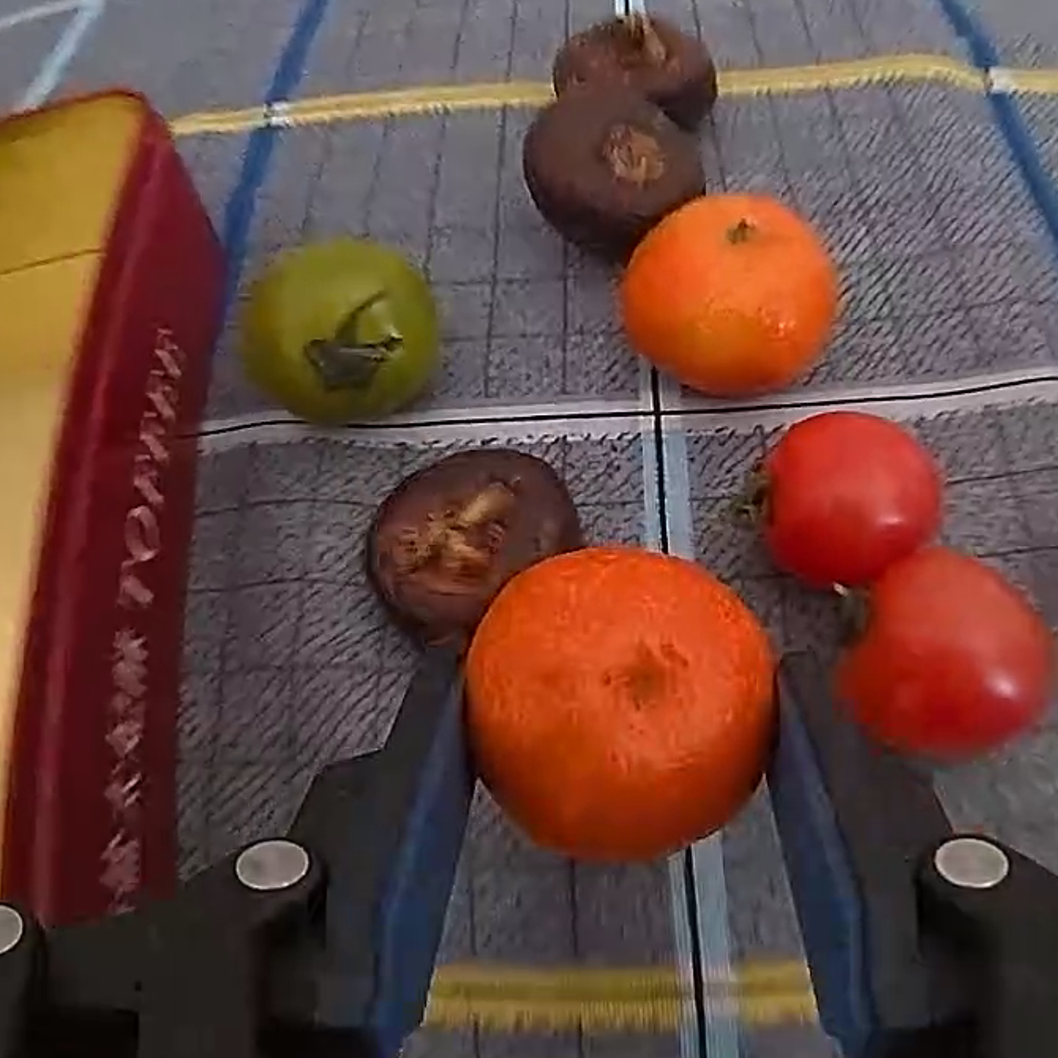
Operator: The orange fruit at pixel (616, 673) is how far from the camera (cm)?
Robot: about 10.2 cm
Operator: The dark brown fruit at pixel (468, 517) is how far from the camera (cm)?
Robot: about 16.2 cm
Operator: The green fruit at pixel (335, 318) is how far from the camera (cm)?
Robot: about 17.6 cm
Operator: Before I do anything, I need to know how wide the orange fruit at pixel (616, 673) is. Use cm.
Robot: about 3.4 cm
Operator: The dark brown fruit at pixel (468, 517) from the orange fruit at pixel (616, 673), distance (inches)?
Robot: about 2.6 in
